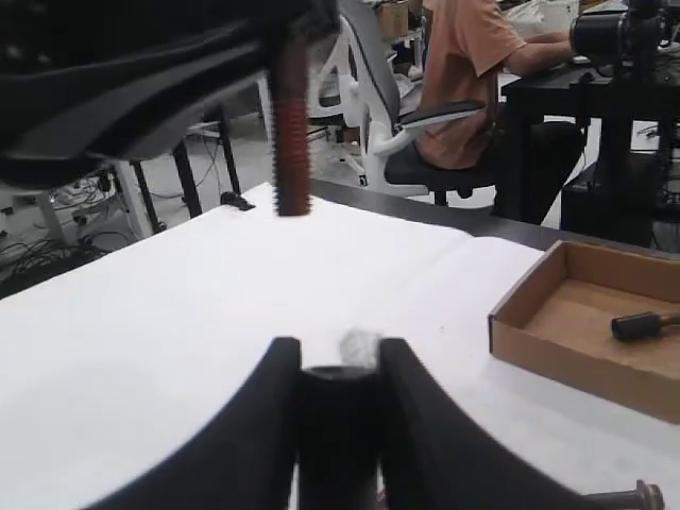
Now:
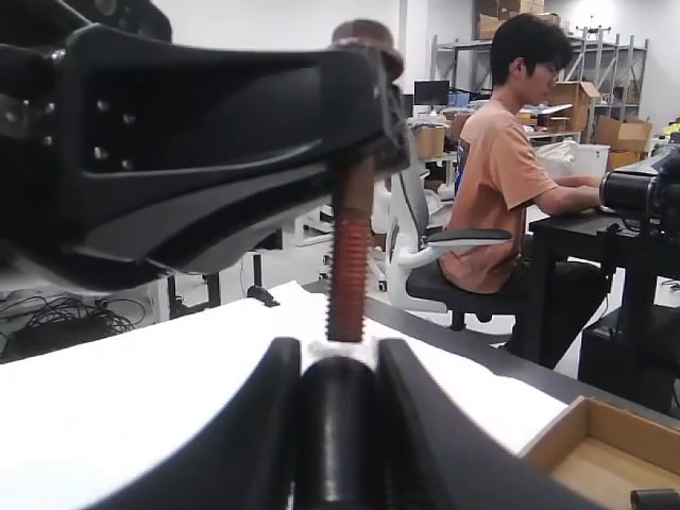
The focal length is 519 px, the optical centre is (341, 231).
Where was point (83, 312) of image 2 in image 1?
[67, 252]
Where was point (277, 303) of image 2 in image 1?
[252, 206]
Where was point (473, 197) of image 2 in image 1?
[442, 69]
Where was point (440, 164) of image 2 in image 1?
[408, 44]
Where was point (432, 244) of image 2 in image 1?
[406, 127]
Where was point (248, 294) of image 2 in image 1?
[221, 202]
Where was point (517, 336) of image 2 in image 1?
[499, 205]
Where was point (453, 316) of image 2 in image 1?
[435, 196]
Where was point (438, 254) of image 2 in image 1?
[413, 136]
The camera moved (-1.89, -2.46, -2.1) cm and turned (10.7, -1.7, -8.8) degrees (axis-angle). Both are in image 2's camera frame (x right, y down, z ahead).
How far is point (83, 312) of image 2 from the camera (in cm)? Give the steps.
Same point in image 1: (67, 252)
Lens distortion: small
Corrected for the turn = (67, 252) rotated by (-10.7, 1.7, 8.8) degrees = (74, 308)
Disparity in x = 74 - 83 = -9 px, too small to triangulate
Estimated depth ≈ 227.2 cm
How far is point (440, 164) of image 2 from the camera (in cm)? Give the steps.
Same point in image 1: (408, 44)
Lens distortion: small
Corrected for the turn = (408, 44) rotated by (-10.7, 1.7, 8.8) degrees = (440, 160)
Disparity in y = 160 - 164 = -4 px, too small to triangulate
Estimated depth ≈ 377.4 cm
